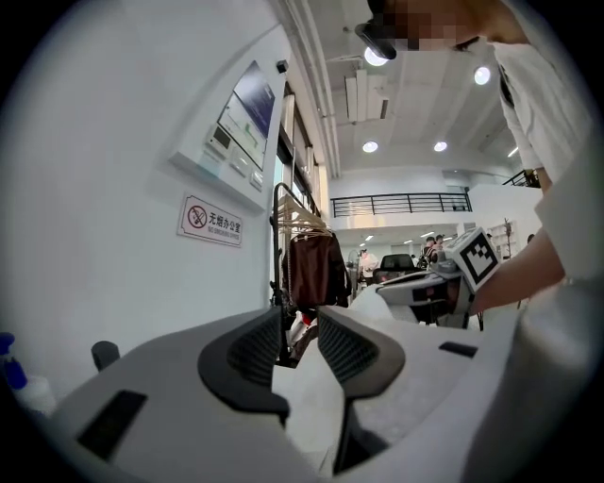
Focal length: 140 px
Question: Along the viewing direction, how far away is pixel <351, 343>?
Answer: Depth: 6.3 cm.

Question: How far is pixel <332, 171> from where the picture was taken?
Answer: Looks like 545.7 cm.

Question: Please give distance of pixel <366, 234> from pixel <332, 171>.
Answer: ~292.0 cm

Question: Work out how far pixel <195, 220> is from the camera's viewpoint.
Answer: It's roughly 35.1 cm from the lens.

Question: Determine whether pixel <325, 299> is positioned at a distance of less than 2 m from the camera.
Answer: Yes

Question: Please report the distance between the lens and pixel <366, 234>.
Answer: Maybe 540.6 cm.

